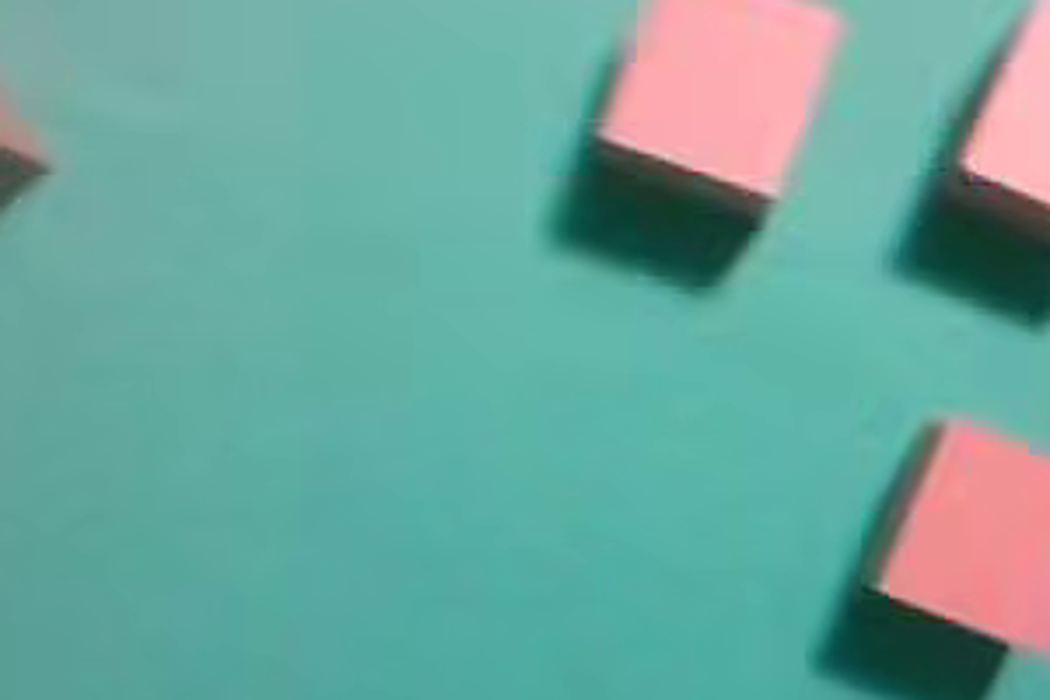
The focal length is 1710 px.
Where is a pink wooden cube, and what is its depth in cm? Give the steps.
Location: (715, 103)
Endpoints: (633, 53), (810, 118)
Span in pixels = sqrt((810 - 633)^2 + (118 - 53)^2) = 189 px
True span ≈ 3.0 cm
Depth = focal length * true span / span in pixels = 1710 * 3.0 / 189 = 27.1 cm
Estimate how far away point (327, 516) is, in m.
0.297
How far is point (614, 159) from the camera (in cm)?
28.5
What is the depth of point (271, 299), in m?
0.296
